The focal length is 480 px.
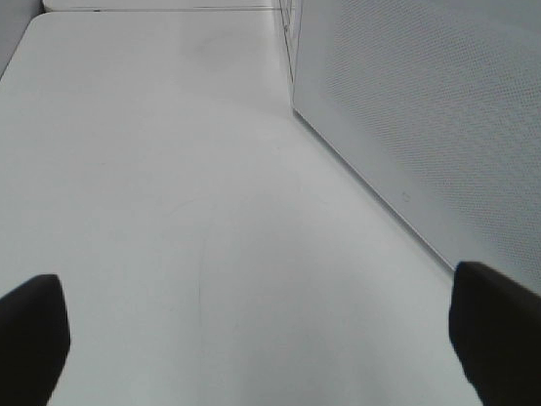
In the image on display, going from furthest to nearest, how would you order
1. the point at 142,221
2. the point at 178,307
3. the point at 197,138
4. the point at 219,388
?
the point at 197,138, the point at 142,221, the point at 178,307, the point at 219,388

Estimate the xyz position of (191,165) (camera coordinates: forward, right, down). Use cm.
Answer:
(48.6, -8.0, -3.8)

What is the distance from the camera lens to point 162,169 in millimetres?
482

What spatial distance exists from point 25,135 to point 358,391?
1.354 ft

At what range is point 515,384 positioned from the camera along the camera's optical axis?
100mm

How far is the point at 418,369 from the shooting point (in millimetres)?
365

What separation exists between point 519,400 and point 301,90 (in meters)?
0.443

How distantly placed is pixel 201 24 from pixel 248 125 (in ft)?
0.709

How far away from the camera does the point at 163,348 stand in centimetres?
36.7

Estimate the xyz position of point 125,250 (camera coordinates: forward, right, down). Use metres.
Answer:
(0.420, -0.126, 0.041)

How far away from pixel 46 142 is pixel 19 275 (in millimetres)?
162

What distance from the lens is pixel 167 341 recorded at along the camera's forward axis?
1.216 ft

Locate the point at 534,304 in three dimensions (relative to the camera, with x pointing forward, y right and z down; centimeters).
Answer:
(9.8, 5.2, 2.0)

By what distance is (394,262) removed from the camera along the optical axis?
42.1cm

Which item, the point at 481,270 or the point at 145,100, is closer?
the point at 481,270

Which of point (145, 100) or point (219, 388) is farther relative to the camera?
point (145, 100)

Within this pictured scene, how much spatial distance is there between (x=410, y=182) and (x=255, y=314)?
0.172m

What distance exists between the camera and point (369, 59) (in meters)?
0.398

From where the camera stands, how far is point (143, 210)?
1.471 feet

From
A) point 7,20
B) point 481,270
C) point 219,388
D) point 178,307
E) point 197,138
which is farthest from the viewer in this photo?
point 7,20

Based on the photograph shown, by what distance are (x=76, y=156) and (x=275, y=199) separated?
0.693 feet

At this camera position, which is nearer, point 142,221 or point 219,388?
point 219,388

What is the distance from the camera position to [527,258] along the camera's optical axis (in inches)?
13.35
